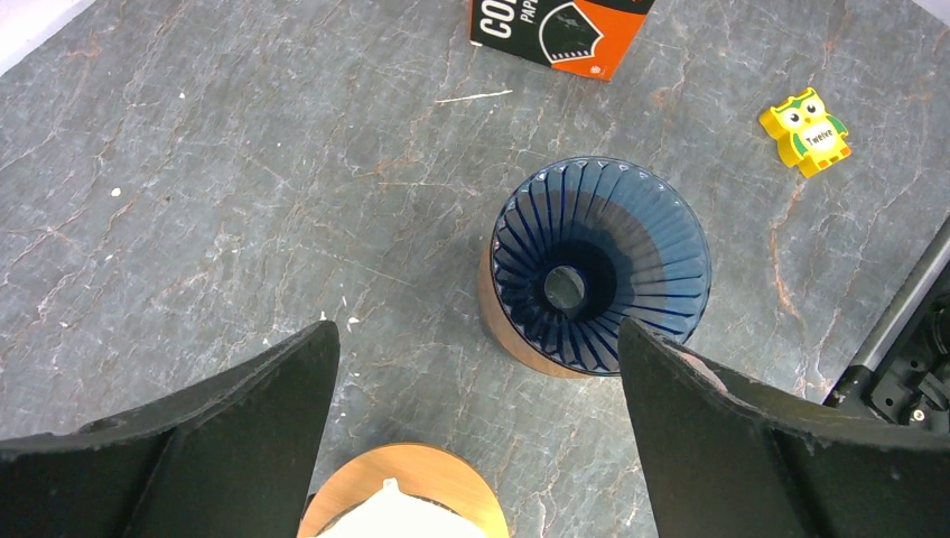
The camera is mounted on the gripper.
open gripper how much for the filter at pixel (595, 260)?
97mm

